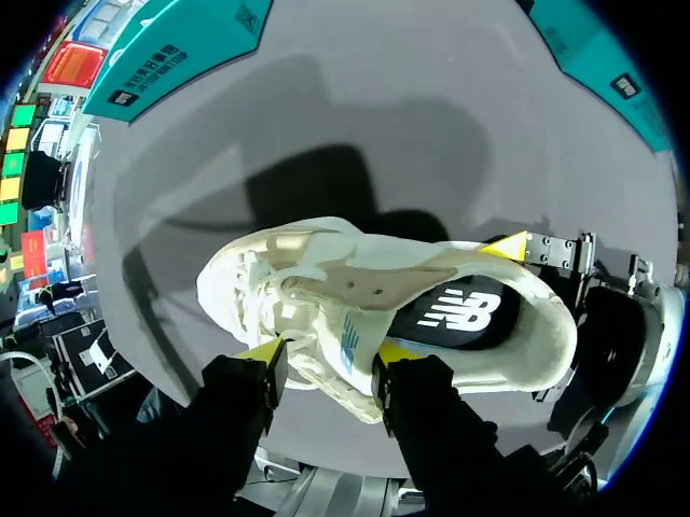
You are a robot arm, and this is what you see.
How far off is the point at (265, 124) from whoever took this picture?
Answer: 200 millimetres.
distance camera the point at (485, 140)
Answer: 152 millimetres.
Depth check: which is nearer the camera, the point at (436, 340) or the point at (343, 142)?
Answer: The point at (436, 340).
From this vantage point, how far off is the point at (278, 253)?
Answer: 145 millimetres.
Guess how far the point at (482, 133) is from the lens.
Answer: 151 millimetres.
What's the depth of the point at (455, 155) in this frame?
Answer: 163 millimetres.
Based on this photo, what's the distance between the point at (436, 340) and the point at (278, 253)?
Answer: 126 millimetres.
